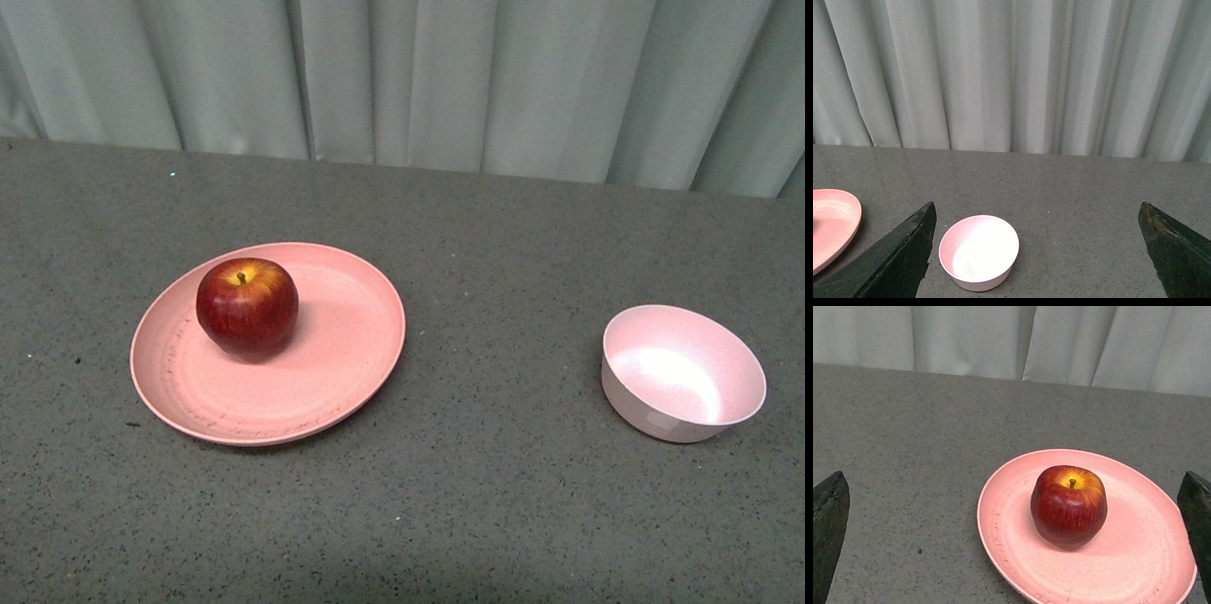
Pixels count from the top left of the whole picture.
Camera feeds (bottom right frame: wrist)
<question>the move, not forward, that aims the claw at the plate seen at (1143, 566)?</question>
<answer>Right 16.4 centimetres / down 26.9 centimetres.</answer>
<question>If I want the fingers aimed exactly at the apple seen at (1068, 505), how do I shift them without going forward?</question>
<answer>Right 8.1 centimetres / down 19.7 centimetres.</answer>
<question>How much more must the gripper move forward for its fingers to be level with the plate seen at (1143, 566)?</question>
<answer>Approx. 18.9 centimetres.</answer>
<question>Project the fingertip-to-apple seen at (1068, 505) vector onto the approach axis: how long is it?</question>
<answer>Approx. 20.2 centimetres.</answer>
